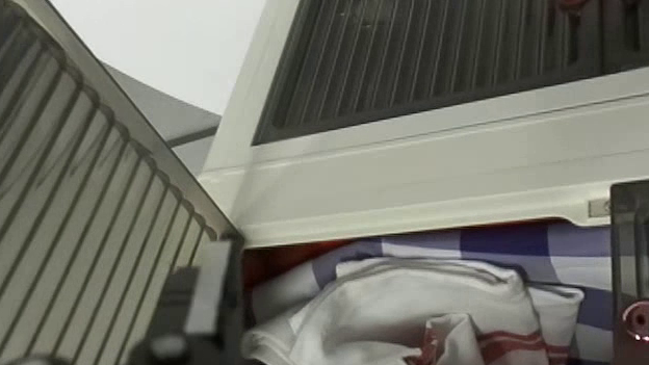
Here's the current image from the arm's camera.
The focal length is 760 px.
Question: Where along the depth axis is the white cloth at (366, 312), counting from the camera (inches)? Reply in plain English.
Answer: Somewhere near 16.0 inches.

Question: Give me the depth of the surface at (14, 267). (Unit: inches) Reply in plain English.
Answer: It's roughly 11.3 inches from the lens.

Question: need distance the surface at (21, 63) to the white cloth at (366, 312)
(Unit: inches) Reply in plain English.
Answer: Best guess: 8.4 inches.

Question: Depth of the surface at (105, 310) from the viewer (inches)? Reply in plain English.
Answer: It's roughly 12.9 inches from the lens.

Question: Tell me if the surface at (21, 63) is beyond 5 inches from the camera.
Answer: yes

